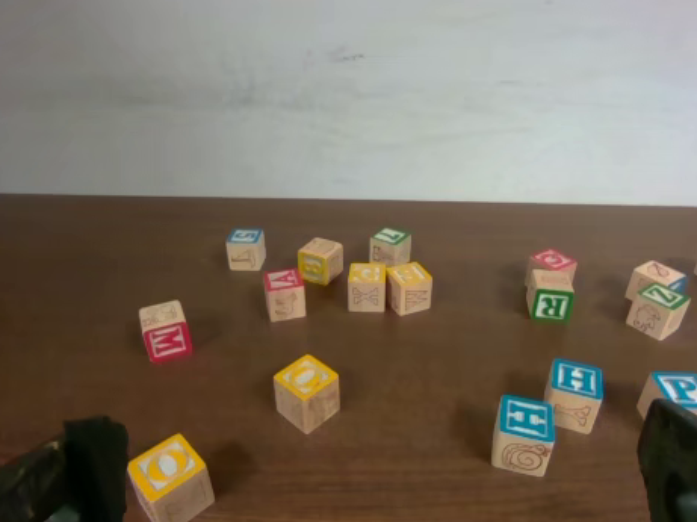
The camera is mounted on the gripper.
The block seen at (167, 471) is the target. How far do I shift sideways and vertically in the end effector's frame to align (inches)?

4.0 inches to the left; 5.1 inches down.

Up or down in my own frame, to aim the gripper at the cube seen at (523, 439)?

Down.

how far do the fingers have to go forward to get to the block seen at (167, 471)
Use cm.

10.5 centimetres.

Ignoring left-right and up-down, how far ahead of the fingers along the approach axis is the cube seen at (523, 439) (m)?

0.129 metres.

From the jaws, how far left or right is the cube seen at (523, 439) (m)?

0.086 metres to the right.

